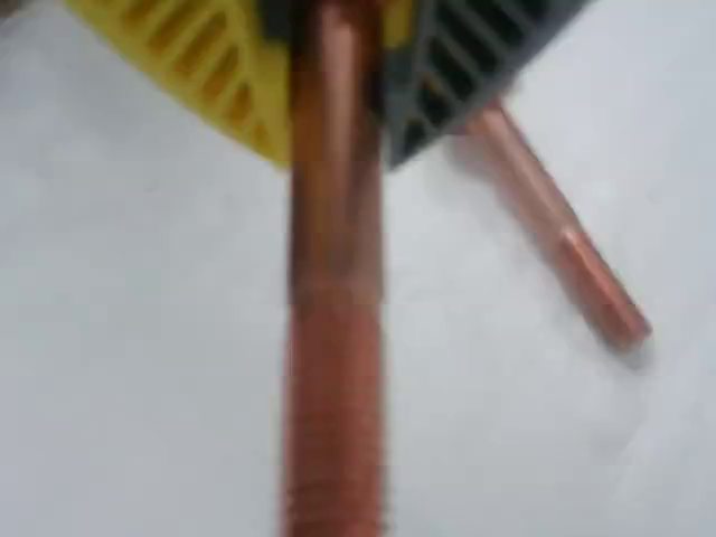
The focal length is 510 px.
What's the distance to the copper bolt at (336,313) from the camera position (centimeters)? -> The depth is 7.9 centimetres.
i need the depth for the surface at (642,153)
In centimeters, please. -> It's 20.2 centimetres away.
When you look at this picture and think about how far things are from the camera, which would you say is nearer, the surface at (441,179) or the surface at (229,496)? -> I'd say the surface at (441,179).
